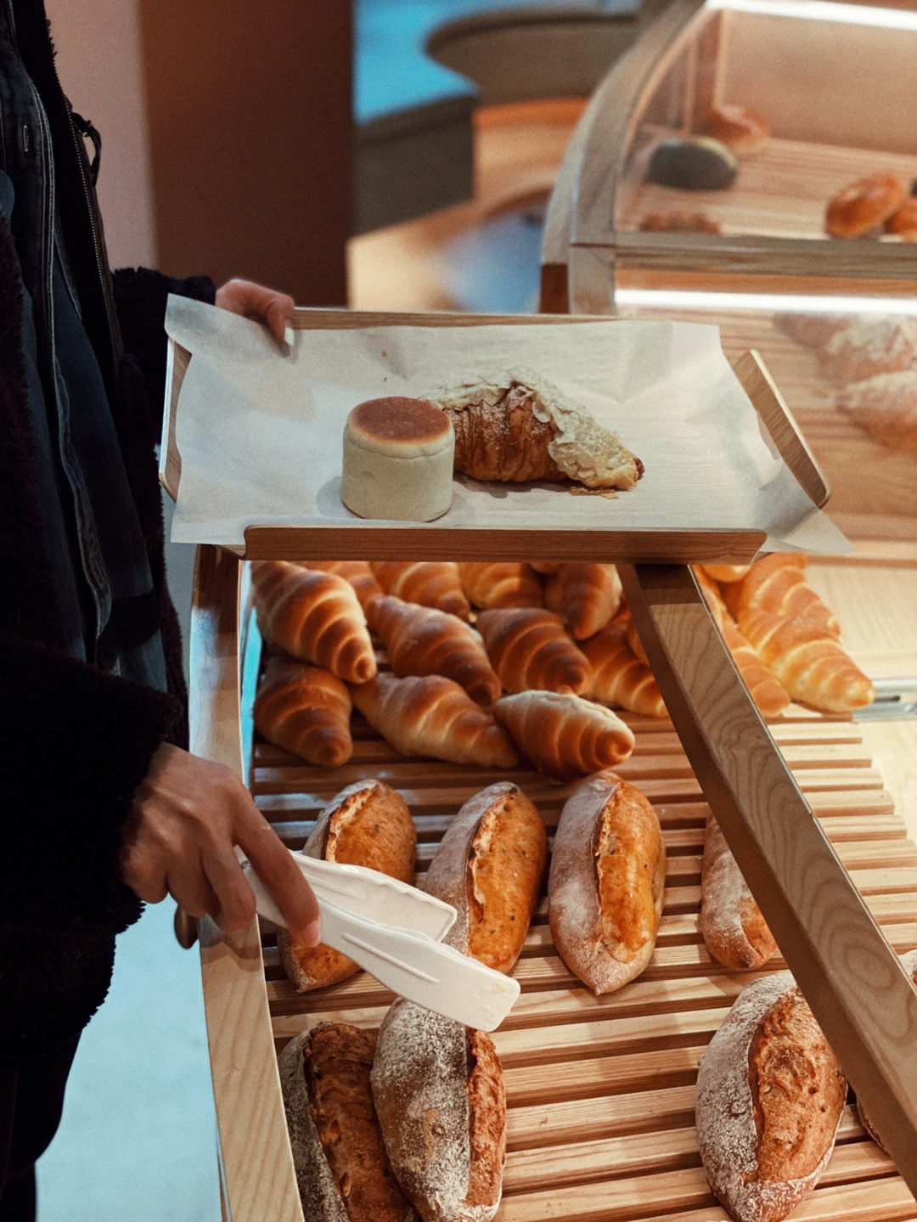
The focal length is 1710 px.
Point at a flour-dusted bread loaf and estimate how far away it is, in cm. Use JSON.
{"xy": [607, 882], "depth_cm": 101.0}
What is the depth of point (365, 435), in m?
1.049
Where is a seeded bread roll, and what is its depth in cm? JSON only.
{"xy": [492, 874], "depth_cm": 101.7}
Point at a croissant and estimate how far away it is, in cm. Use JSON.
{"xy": [532, 436], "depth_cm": 109.7}
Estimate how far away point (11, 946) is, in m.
0.910
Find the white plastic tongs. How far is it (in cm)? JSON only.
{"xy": [398, 941], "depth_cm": 86.5}
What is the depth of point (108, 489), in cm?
108.5
